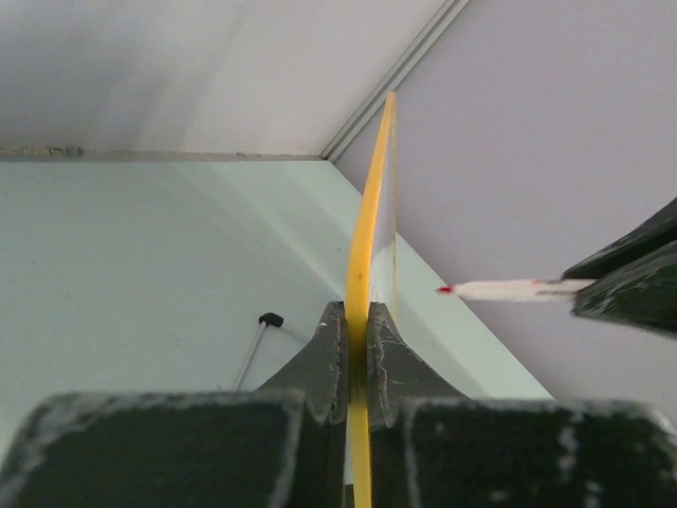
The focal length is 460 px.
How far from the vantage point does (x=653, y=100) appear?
69.8 centimetres

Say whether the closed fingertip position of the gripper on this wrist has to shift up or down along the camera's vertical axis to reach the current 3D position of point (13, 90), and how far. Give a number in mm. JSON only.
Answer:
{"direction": "up", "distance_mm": 150}

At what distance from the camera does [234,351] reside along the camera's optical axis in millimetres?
391

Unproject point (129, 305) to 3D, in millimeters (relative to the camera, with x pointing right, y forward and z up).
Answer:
(-160, 360, -39)

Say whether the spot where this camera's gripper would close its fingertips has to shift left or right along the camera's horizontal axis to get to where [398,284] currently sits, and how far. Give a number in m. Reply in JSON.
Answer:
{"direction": "right", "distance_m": 0.087}

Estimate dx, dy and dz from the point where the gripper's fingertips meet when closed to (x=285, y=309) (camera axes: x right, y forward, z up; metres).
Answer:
(-0.063, 0.329, -0.038)

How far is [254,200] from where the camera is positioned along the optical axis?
604mm

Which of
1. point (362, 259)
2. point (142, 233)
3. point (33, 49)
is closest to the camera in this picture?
point (362, 259)

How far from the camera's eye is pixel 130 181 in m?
0.472

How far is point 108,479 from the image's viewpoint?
0.032 metres

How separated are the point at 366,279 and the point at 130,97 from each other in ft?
1.415

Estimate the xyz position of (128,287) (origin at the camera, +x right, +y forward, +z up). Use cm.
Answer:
(-16.6, 37.2, -2.6)

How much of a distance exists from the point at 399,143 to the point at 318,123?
6.60 inches

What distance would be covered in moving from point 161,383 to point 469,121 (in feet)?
2.278

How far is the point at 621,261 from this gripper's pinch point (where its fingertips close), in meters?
0.135

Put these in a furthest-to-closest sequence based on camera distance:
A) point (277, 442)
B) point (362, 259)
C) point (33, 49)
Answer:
1. point (33, 49)
2. point (362, 259)
3. point (277, 442)

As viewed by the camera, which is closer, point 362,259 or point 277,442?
point 277,442

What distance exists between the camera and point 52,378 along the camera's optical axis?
0.935 ft

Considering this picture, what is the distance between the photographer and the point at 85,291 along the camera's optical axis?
34.4cm

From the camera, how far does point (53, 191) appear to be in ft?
1.309

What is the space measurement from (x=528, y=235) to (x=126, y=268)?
678 millimetres

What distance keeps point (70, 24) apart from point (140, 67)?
0.080 meters

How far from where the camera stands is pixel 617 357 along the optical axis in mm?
798

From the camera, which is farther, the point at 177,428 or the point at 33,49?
the point at 33,49

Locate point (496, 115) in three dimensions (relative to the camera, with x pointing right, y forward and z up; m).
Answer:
(0.284, 0.796, 0.247)

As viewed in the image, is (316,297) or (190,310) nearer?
(190,310)

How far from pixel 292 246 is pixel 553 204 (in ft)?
1.616
